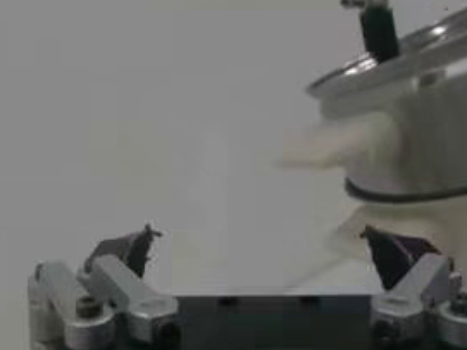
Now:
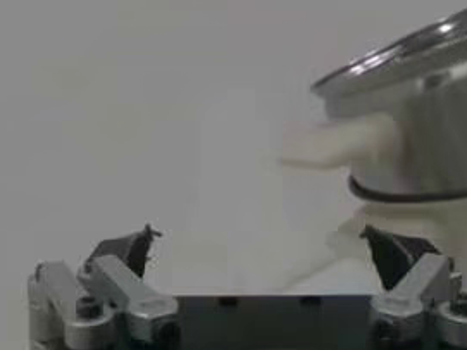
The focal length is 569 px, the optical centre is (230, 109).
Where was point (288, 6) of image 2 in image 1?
[284, 11]
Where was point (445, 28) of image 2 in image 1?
[438, 30]
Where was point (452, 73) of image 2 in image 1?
[447, 71]
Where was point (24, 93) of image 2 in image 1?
[22, 102]
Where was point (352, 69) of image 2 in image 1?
[347, 72]
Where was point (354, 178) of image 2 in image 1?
[350, 180]
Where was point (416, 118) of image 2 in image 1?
[412, 117]
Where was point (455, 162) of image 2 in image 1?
[452, 161]
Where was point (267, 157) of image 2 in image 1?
[266, 162]
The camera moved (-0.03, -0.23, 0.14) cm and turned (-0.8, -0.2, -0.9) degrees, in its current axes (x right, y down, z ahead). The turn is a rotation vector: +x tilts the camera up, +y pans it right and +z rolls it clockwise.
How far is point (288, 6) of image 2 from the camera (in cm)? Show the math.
In image 1: (284, 11)
Lens distortion: small
Corrected for the turn = (284, 11) rotated by (0.8, 0.2, 0.9) degrees = (288, 4)
Disparity in y = 4 − 6 = -2 px, too small to triangulate
Depth ≈ 64.9 cm
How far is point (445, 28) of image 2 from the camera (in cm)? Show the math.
In image 1: (438, 30)
Lens distortion: small
Corrected for the turn = (438, 30) rotated by (0.8, 0.2, 0.9) degrees = (442, 25)
Disparity in x = 442 − 445 = -3 px, too small to triangulate
Depth ≈ 47.0 cm
